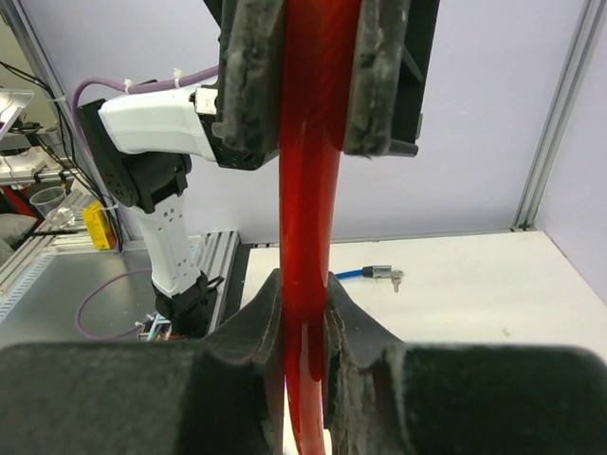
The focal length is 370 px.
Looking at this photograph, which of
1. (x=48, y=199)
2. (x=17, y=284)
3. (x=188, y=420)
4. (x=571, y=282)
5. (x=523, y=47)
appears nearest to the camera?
(x=188, y=420)

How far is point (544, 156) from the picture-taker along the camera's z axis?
81.1 cm

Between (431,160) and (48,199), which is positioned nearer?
(431,160)

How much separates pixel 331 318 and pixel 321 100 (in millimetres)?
54

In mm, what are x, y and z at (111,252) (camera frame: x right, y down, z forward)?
(-495, 53, 934)

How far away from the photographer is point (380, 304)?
73.5 centimetres

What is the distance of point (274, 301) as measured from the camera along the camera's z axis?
10.5 centimetres

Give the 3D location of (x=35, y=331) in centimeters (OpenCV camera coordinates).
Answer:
(-55.0, 20.2, 74.4)

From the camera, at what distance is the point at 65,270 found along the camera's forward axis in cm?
88.9

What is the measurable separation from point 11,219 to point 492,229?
109.11 inches

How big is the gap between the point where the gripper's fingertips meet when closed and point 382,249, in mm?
736

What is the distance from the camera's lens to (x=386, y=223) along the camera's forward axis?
94.6cm

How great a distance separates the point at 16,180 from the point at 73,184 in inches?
13.28

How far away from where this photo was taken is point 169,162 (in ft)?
1.478

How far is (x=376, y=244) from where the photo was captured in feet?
2.891

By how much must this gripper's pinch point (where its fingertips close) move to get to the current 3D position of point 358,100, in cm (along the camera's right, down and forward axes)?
(1.0, -4.2, -8.4)

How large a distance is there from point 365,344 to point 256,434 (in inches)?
1.05

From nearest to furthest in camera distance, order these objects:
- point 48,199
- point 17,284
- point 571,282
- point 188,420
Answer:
1. point 188,420
2. point 571,282
3. point 17,284
4. point 48,199

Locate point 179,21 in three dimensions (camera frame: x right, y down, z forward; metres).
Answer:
(-0.231, -0.383, 0.669)

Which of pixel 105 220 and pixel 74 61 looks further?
pixel 105 220

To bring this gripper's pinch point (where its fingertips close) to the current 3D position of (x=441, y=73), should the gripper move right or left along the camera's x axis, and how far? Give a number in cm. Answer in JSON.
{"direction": "right", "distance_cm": 26.5}

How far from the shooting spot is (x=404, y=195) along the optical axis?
896mm

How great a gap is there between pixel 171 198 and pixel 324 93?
17.86 inches

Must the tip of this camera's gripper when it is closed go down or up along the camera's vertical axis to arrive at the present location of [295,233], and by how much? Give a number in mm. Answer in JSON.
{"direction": "up", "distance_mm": 18}

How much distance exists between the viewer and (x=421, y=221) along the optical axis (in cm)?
94.2

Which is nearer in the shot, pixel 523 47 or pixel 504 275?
pixel 523 47
